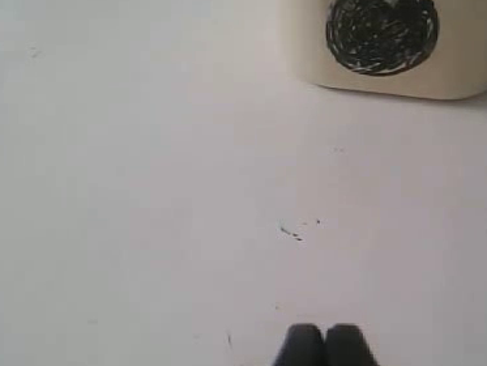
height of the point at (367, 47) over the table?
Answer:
42 mm
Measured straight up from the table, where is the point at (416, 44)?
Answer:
48 mm
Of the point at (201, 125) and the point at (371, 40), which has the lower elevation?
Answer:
The point at (201, 125)
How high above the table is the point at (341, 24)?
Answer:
56 mm
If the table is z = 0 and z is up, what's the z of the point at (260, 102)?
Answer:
0 mm
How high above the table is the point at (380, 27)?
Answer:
57 mm
